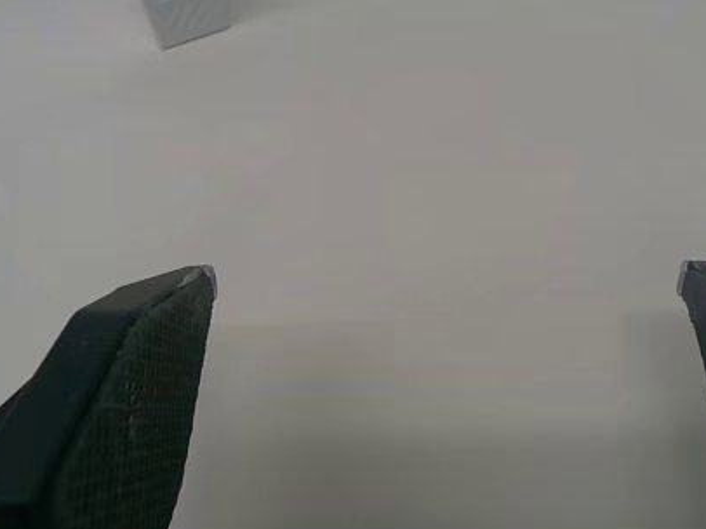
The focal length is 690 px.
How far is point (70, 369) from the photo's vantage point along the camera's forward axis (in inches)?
2.70

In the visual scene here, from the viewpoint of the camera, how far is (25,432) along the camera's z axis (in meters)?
0.063

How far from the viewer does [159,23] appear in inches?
7.06

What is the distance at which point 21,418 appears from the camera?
0.211 feet

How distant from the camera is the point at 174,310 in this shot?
8.6 centimetres

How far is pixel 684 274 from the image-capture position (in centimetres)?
9.5

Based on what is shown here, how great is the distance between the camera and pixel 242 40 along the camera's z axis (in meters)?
0.185

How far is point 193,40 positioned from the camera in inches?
7.34
